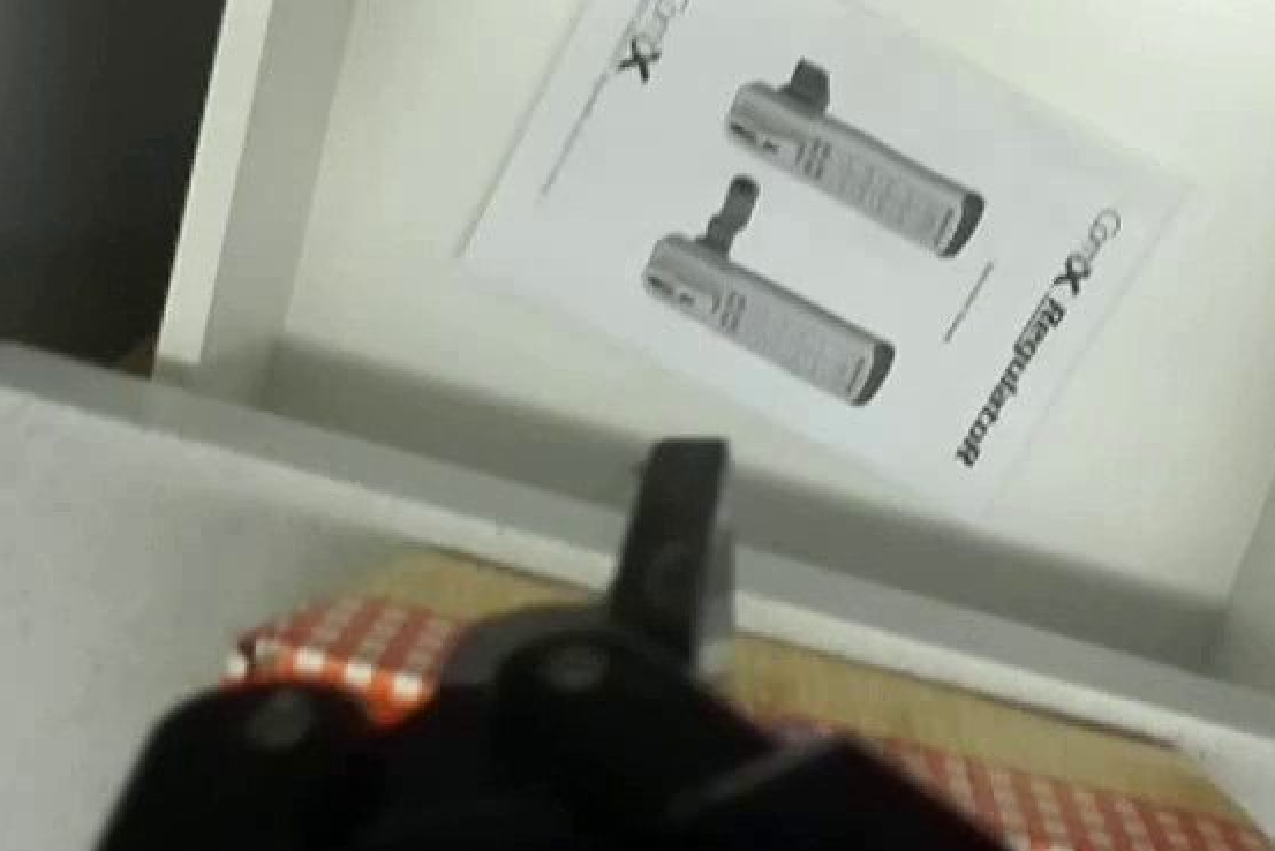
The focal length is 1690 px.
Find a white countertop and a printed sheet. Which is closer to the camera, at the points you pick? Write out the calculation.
White countertop: pixel (40, 554), depth ~ 46.4 cm
Printed sheet: pixel (821, 211), depth ~ 60.3 cm
Comparison: 46.4 < 60.3
Answer: white countertop
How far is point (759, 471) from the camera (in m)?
0.629
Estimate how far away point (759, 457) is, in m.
0.628
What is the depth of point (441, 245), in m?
0.609
